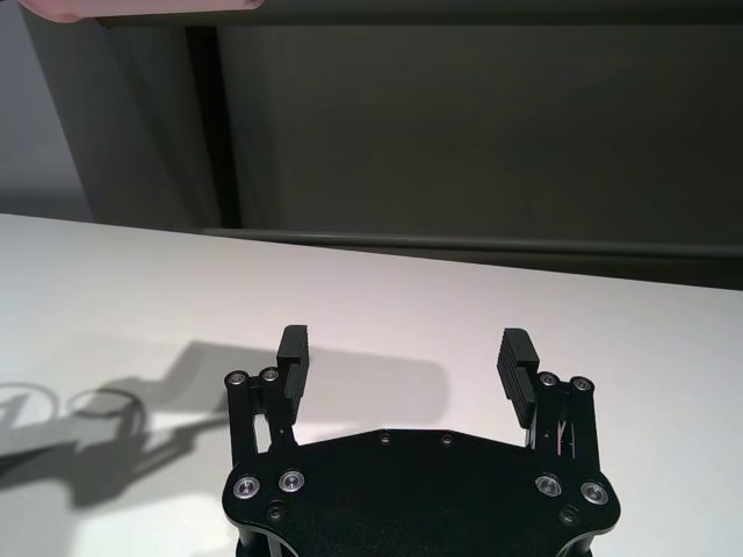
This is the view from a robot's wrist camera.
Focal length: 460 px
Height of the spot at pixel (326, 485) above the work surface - 123mm
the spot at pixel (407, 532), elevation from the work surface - 123mm
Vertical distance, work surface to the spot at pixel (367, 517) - 123mm
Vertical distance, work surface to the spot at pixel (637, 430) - 0mm
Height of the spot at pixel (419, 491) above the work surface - 123mm
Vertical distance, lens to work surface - 218mm
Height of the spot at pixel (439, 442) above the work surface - 123mm
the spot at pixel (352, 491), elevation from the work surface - 124mm
